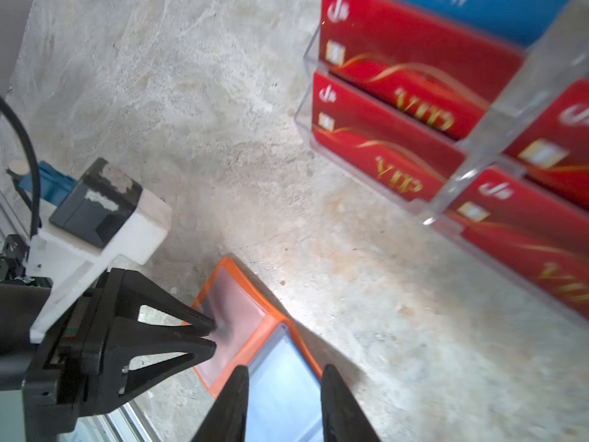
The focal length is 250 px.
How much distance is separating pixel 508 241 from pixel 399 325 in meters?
0.08

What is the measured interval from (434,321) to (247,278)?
0.14 metres

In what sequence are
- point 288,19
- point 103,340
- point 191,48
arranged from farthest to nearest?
point 191,48 → point 288,19 → point 103,340

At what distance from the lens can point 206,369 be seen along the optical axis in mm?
212

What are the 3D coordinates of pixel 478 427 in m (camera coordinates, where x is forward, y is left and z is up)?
(0.147, -0.110, -0.116)

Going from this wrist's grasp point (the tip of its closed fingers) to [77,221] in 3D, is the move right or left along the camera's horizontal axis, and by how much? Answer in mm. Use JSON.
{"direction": "left", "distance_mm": 97}

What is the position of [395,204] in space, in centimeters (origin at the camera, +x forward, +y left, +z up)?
(16.9, -6.6, 0.9)

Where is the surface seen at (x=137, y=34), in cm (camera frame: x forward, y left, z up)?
(26.3, 16.5, 18.2)

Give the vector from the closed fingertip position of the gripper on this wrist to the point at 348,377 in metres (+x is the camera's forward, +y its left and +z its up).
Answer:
(0.084, -0.045, -0.049)

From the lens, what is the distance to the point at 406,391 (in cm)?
16.1

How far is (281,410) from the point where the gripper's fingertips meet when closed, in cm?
11.8

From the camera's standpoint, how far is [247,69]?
0.21 m

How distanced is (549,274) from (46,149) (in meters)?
0.51

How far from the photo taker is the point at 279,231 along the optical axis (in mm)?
197

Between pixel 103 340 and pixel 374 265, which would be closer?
pixel 103 340

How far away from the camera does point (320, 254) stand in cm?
18.5

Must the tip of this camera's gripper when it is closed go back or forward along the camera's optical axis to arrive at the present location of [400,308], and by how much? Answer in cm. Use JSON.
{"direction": "forward", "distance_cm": 7.5}

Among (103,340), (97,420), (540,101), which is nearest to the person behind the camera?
(540,101)

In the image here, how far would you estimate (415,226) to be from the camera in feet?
0.54

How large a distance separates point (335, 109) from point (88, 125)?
0.31 metres

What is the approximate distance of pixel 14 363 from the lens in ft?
0.39

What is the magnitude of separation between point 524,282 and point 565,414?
0.07m

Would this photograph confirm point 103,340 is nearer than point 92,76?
Yes

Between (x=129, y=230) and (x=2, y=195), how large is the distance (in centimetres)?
44.5

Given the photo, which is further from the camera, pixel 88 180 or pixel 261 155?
pixel 261 155

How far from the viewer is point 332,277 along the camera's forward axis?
0.18m

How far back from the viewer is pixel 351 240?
0.583ft
